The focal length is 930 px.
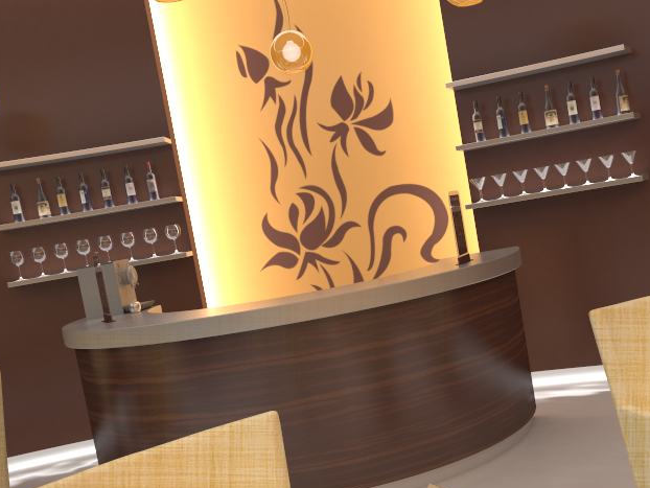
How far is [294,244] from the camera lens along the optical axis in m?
7.93

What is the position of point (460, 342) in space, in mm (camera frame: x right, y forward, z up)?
(729, 4935, -529)

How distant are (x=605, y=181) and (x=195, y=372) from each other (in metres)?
3.20

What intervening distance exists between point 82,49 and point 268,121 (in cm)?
156

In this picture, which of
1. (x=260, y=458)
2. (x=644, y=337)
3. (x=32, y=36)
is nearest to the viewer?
(x=260, y=458)

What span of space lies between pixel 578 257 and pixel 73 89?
3982 mm

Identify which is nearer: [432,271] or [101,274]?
[432,271]

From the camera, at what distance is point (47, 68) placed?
23.8 feet

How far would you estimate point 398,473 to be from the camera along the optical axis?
472 cm

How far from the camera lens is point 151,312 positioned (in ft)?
18.5

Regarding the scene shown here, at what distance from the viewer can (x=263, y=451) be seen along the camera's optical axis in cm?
235

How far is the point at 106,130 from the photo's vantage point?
23.9ft

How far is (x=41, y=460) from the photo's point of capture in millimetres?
7322

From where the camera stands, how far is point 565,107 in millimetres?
6509

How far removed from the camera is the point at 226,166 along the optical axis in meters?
8.01

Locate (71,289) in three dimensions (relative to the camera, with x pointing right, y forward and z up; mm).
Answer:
(-1938, 7269, -359)

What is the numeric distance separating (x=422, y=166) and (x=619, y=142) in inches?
70.3

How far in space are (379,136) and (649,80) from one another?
90.7 inches

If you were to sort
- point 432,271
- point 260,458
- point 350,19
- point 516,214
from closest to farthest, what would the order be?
point 260,458, point 432,271, point 516,214, point 350,19

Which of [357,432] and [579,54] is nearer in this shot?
[357,432]

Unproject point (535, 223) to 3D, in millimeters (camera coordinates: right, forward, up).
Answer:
(1532, 6673, 154)

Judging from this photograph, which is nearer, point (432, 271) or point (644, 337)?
point (644, 337)

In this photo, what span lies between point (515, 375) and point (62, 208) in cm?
370
